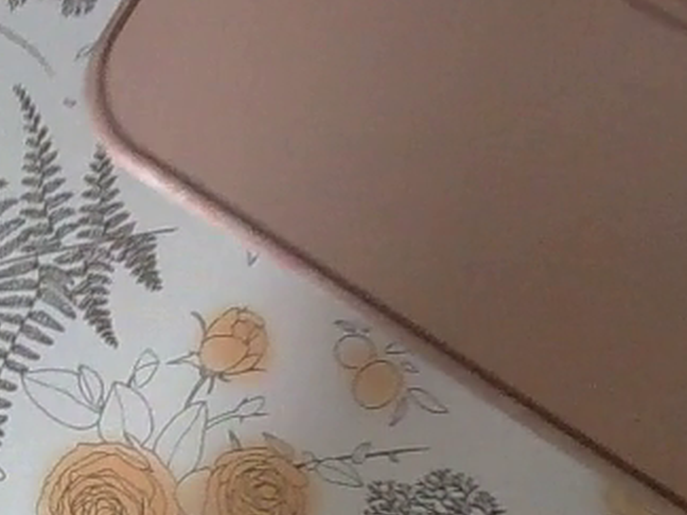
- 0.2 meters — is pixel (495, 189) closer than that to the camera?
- yes
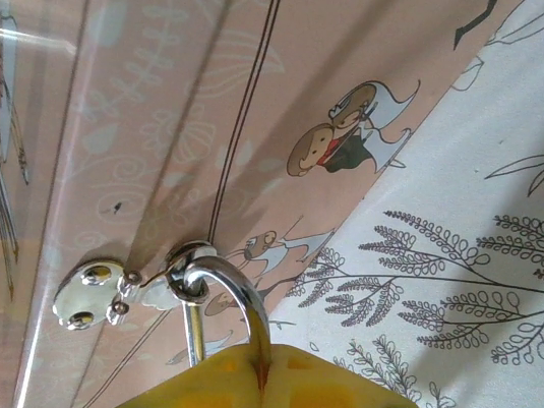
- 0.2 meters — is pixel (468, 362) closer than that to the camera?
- yes
